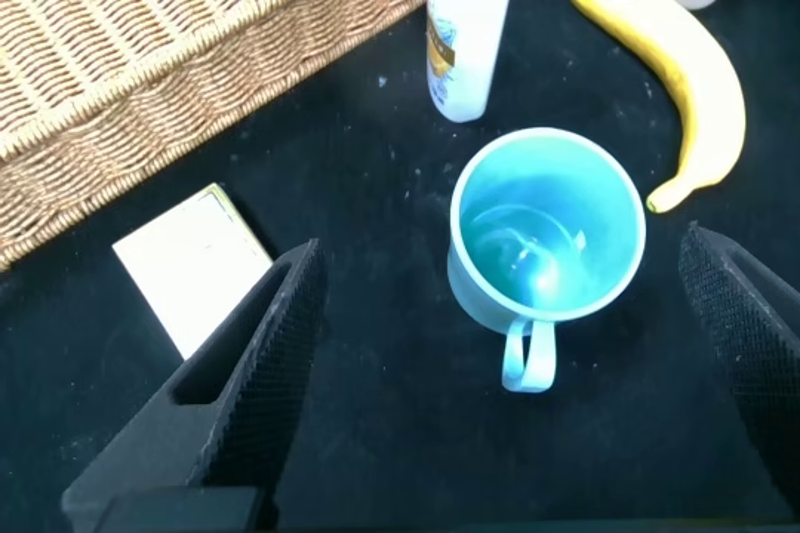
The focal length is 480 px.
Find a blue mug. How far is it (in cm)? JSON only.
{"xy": [547, 247], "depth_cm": 26.4}
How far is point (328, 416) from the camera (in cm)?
24.9
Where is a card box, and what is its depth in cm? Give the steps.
Pixel: (188, 274)
Opposite edges: (148, 302), (254, 234)
Size in pixels = √((254 - 148)² + (302 - 234)²) = 126 px
True size ≈ 6.2 cm
Depth = focal length · true size / size in pixels = 480 · 6.2 / 126 = 23.6 cm
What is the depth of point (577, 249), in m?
0.242
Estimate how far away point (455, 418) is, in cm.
25.3
